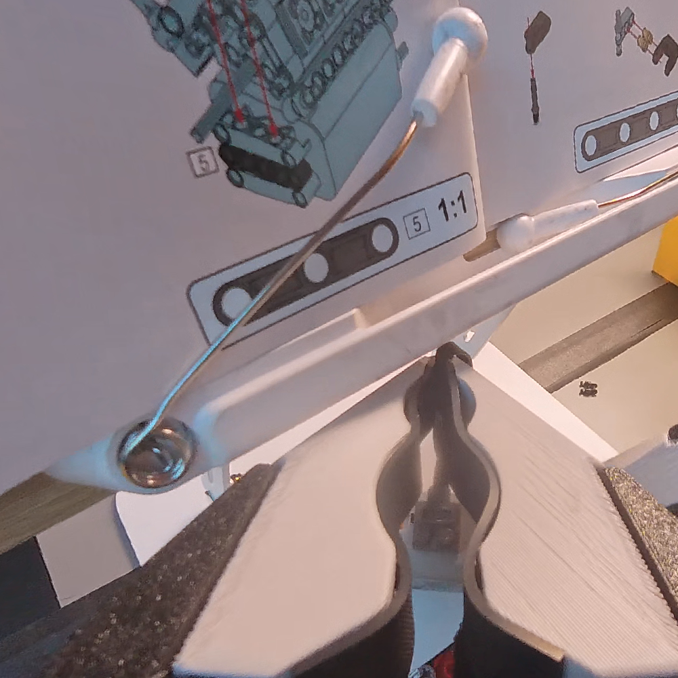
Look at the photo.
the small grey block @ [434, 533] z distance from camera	24.0 centimetres
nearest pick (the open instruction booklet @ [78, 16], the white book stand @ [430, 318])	the open instruction booklet
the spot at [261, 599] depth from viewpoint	7.2 centimetres
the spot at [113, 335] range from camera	8.3 centimetres
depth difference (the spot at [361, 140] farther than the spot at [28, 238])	2.8 centimetres
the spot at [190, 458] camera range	9.4 centimetres
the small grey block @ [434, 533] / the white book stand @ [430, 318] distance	16.1 centimetres
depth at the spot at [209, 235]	8.9 centimetres
